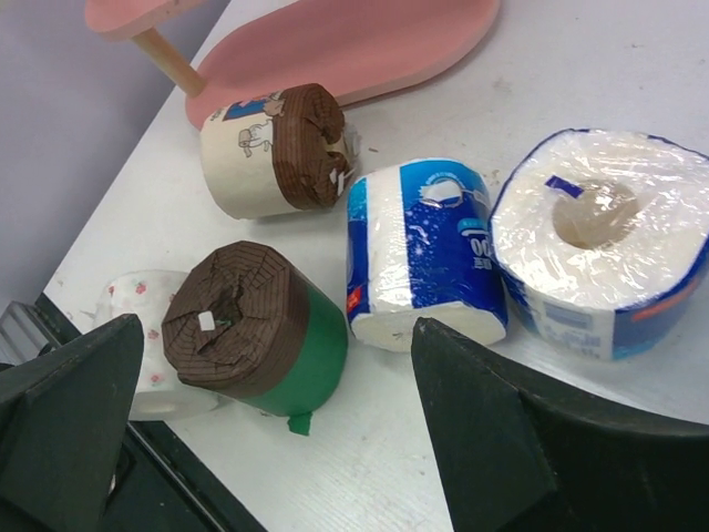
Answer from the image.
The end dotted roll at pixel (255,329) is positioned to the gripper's left.
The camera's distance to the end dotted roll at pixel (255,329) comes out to 32.9 centimeters.
